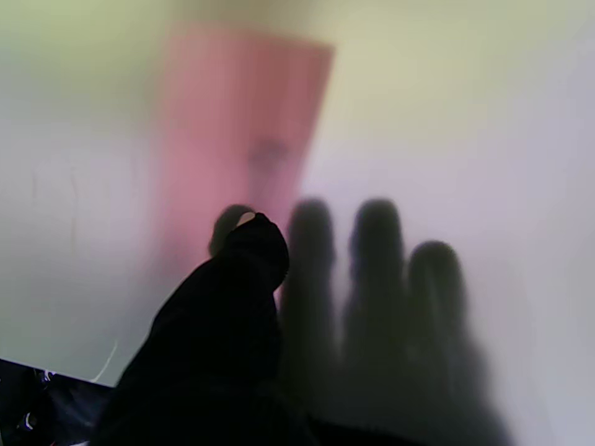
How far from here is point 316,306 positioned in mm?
138

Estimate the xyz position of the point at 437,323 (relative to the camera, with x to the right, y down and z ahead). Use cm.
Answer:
(5.8, 4.1, 13.6)

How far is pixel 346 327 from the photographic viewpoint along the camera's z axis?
5.46 inches

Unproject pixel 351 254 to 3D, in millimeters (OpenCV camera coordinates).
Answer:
(22, 13, 136)

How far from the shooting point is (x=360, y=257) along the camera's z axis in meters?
0.136

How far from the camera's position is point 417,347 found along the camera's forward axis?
13.7 centimetres

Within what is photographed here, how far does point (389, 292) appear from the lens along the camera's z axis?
0.445ft

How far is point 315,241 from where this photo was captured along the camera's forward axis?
0.138 meters

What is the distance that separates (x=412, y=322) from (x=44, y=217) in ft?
0.550

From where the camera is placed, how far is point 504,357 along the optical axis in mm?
139

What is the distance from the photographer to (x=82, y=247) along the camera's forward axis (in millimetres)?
154

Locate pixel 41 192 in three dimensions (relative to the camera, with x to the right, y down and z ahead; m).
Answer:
(-0.114, -0.013, 0.151)

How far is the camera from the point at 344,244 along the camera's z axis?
13.7 cm
